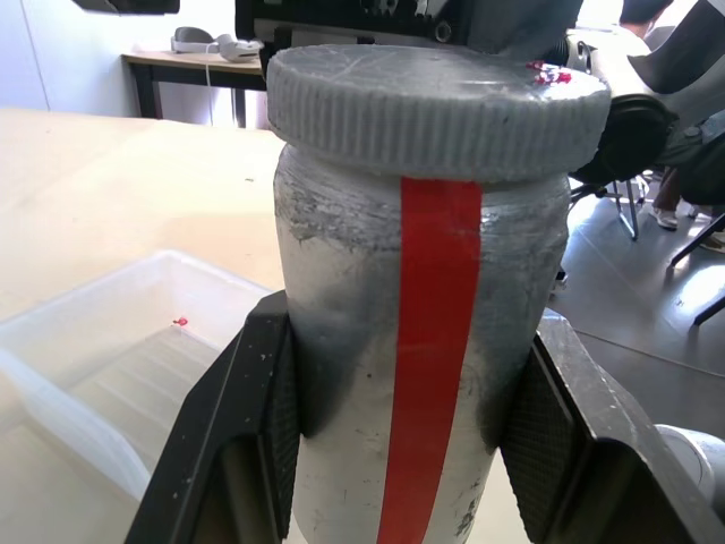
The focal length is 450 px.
What's the depth of the jar near (419, 339) in this frame? In mm, please.
~61 mm
Guess how far point (482, 303) is from the lens. In mm, please.
~60 mm
Estimate the camera's range to point (429, 425). In mm, please.
~69 mm
